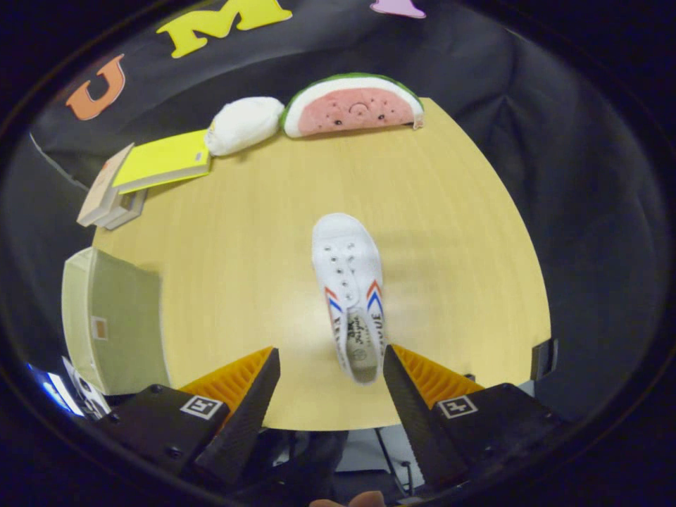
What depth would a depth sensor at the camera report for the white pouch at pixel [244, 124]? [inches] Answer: 13.6
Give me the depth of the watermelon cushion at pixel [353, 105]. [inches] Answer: 12.6
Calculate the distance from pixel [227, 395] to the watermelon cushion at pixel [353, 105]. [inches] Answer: 18.0
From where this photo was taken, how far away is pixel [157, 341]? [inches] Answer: 10.9
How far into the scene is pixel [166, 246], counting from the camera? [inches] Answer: 14.1
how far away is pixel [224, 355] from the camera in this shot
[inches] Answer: 10.4
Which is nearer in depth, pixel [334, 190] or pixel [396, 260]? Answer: pixel [396, 260]
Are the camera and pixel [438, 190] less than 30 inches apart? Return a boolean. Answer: True
